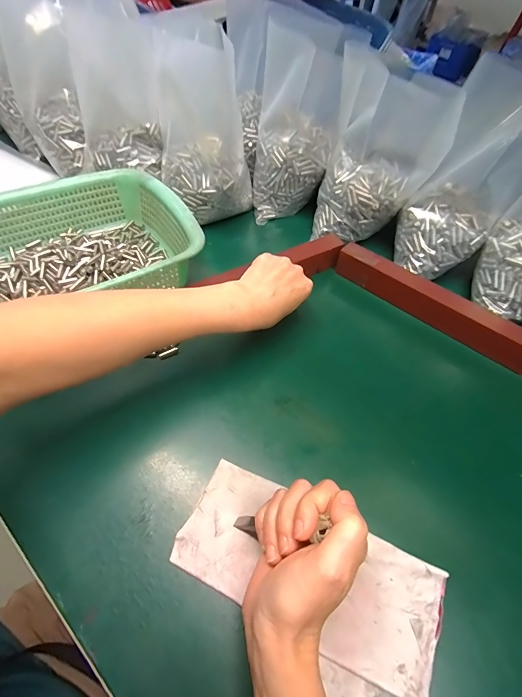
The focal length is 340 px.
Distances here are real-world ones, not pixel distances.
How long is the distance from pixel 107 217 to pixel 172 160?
0.406 feet

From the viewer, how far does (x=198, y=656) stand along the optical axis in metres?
0.229

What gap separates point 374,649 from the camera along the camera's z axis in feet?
0.765

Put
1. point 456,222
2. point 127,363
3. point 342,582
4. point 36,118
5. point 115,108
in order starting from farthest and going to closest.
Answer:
point 36,118 → point 115,108 → point 456,222 → point 127,363 → point 342,582

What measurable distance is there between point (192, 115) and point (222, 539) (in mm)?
513

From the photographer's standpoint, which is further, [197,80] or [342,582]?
[197,80]

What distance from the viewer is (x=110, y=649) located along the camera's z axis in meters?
0.229

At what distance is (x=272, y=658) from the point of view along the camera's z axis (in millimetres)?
180

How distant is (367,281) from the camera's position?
1.446 ft

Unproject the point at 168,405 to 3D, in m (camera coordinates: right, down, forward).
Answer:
(-0.164, 0.101, 0.599)

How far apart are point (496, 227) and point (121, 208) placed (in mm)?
487

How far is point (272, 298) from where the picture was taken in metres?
0.334

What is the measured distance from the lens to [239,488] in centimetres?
29.3

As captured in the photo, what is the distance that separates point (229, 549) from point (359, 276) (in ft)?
1.130

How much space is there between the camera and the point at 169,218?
17.16 inches

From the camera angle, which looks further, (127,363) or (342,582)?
(127,363)

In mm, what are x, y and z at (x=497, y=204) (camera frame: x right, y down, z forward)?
(269, -163, 385)

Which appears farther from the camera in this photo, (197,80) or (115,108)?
(115,108)

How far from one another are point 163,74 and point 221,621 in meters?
0.545

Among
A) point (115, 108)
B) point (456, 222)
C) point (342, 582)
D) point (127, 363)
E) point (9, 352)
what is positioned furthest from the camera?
point (115, 108)

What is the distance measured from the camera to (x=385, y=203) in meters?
0.434

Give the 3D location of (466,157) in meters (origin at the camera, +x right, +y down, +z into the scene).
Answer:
(0.226, -0.210, 0.372)

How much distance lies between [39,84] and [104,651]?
0.693m
